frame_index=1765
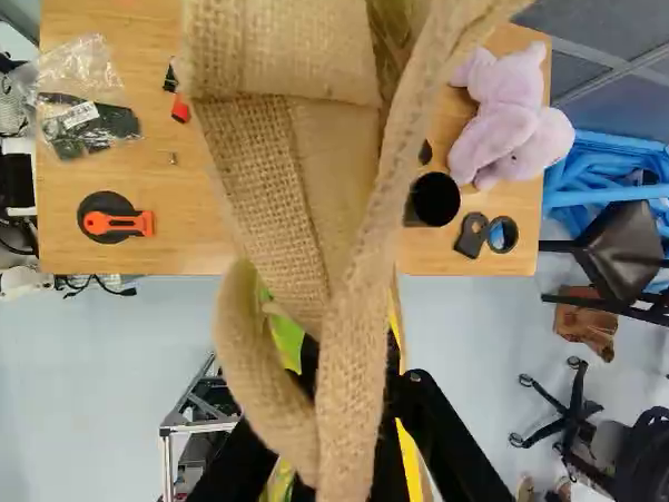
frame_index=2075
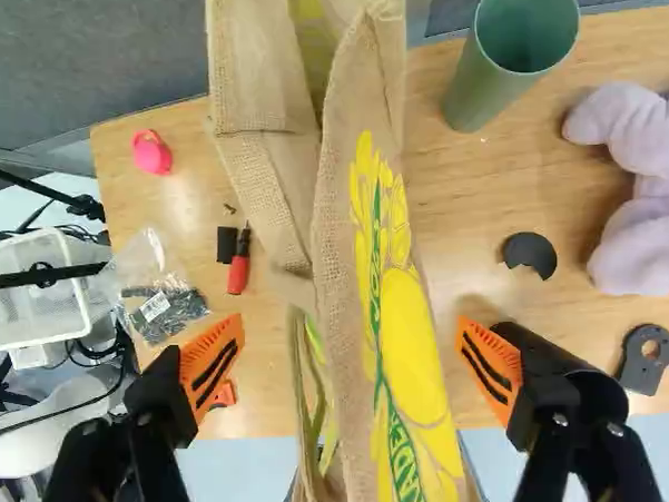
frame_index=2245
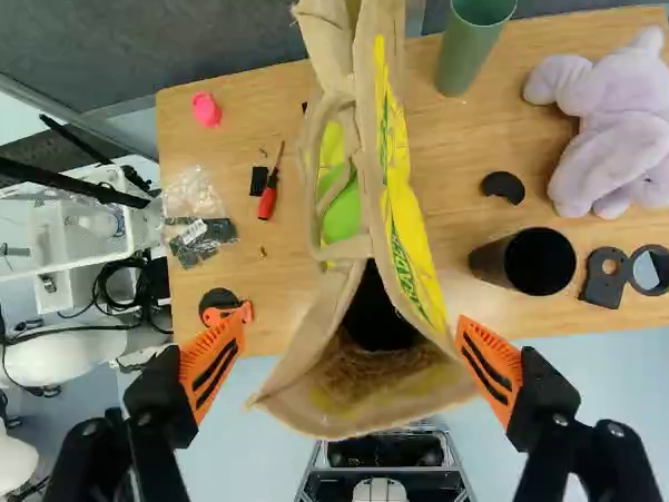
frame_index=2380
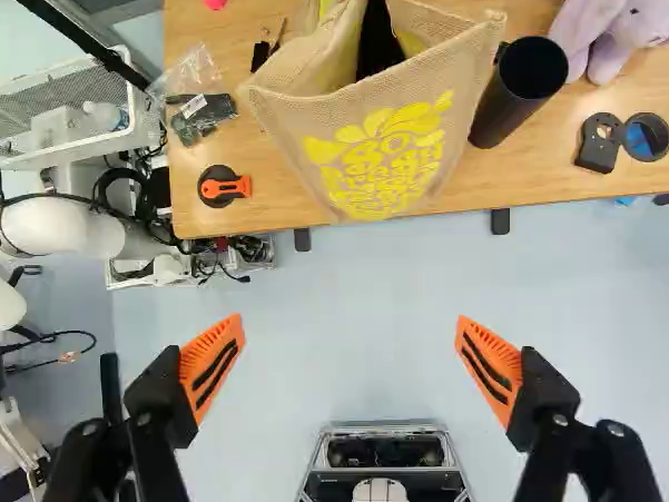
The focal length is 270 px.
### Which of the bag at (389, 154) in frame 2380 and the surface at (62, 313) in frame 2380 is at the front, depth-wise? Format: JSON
{"answer": "bag at (389, 154) in frame 2380"}

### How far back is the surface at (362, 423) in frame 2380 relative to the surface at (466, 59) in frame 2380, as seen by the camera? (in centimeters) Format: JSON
{"answer_cm": 95.8}

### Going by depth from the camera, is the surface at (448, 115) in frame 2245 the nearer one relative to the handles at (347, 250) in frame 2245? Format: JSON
{"answer": false}

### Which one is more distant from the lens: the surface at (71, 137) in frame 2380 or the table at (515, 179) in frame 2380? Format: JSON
{"answer": "surface at (71, 137) in frame 2380"}

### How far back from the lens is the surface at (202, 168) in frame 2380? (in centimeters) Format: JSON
{"answer_cm": 59.5}

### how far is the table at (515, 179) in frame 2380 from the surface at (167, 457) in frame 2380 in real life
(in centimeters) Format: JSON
{"answer_cm": 59.5}

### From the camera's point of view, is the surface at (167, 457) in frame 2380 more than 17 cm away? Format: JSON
{"answer": false}

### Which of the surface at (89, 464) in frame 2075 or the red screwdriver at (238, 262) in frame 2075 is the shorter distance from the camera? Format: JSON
{"answer": "surface at (89, 464) in frame 2075"}

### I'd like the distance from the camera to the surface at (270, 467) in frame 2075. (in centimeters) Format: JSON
{"answer_cm": 126.5}

